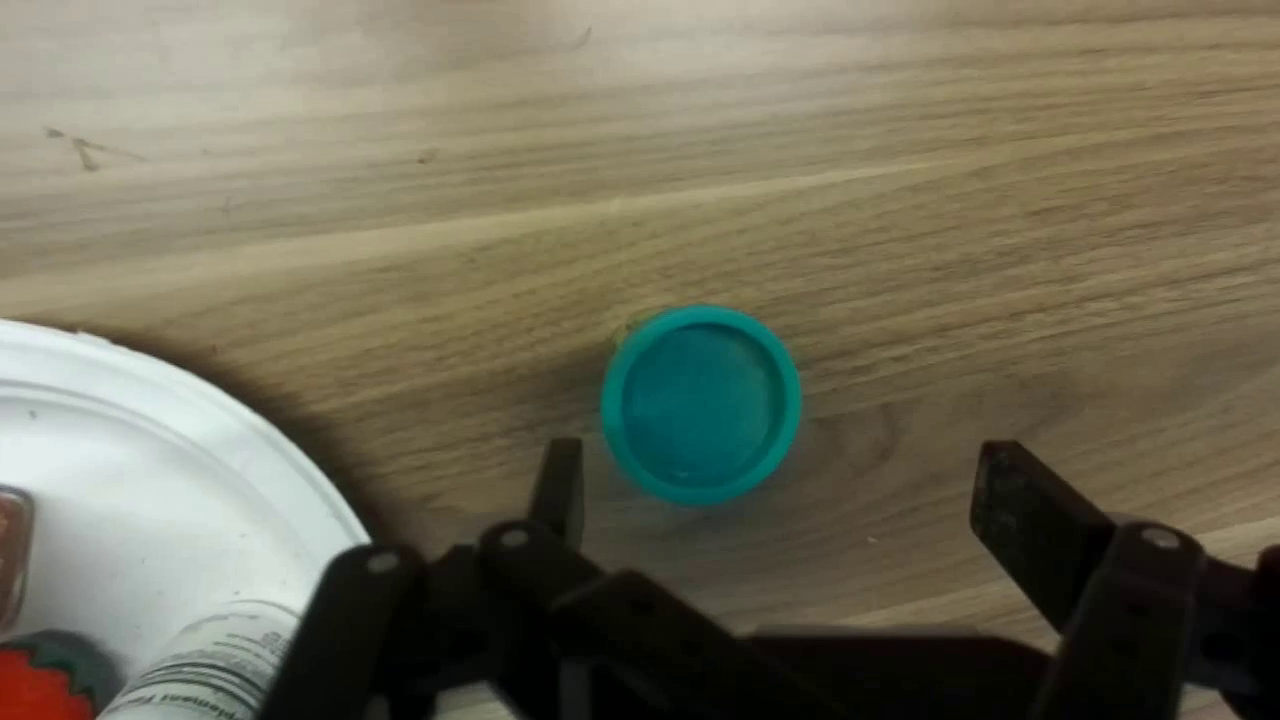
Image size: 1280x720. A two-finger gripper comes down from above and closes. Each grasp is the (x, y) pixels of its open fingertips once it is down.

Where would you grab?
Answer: [[584, 464], [773, 295]]

